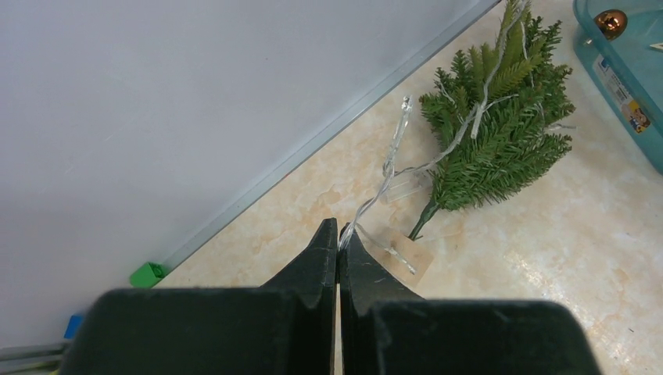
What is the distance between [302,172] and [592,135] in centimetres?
44.9

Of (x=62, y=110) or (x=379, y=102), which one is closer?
(x=62, y=110)

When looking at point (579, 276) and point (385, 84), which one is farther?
point (385, 84)

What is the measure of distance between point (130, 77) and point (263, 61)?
0.154m

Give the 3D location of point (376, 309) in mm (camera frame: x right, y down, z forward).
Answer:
(4, 13, 35)

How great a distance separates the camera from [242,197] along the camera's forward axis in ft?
1.901

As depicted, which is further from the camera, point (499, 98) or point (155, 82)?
point (499, 98)

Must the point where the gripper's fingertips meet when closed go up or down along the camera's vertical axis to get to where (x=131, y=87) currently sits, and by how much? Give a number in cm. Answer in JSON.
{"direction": "up", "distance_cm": 12.1}

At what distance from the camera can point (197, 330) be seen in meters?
0.032

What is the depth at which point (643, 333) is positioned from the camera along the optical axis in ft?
1.332

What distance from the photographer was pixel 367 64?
22.21 inches

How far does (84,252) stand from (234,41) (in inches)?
13.61

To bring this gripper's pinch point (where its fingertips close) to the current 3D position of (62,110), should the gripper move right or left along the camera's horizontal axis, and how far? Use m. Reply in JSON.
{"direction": "left", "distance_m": 0.255}

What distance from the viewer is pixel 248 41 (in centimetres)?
38.9

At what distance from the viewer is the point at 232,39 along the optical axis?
37.5cm

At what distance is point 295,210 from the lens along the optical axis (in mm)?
547

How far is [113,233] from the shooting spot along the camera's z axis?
0.459 m

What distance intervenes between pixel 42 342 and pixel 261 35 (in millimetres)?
568

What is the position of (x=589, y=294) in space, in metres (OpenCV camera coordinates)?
(0.325, 0.137, 0.430)

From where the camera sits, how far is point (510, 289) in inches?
17.69

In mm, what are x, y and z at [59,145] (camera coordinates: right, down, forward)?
(-276, -42, 332)

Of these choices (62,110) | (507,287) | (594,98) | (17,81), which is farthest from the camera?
(594,98)

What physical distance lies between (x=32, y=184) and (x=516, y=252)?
1.902 feet

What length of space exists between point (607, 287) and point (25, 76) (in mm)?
662

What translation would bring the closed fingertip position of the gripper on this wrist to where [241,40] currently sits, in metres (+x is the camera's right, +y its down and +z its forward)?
(-0.109, -0.188, 0.235)

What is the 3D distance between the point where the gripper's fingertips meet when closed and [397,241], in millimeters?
346

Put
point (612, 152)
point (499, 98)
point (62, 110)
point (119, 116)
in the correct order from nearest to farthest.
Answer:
point (62, 110)
point (119, 116)
point (499, 98)
point (612, 152)
